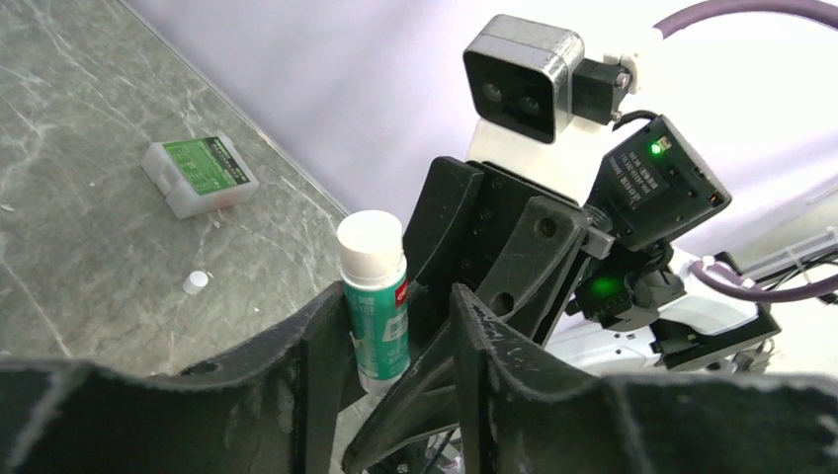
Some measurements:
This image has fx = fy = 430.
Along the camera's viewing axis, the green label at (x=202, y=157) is 524mm out.
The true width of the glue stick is 17mm.
